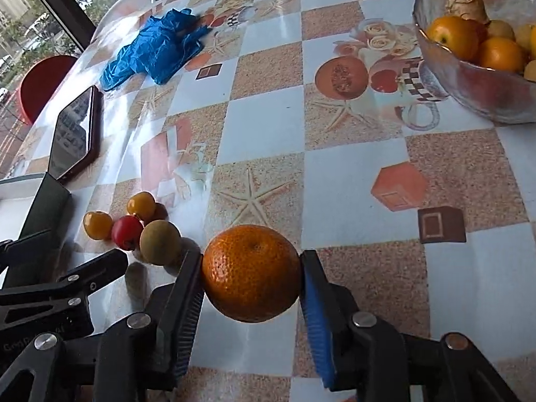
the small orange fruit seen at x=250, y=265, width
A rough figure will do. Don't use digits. thirty-four millimetres
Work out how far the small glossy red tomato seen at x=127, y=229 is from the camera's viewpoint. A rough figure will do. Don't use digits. one hundred ninety-six millimetres
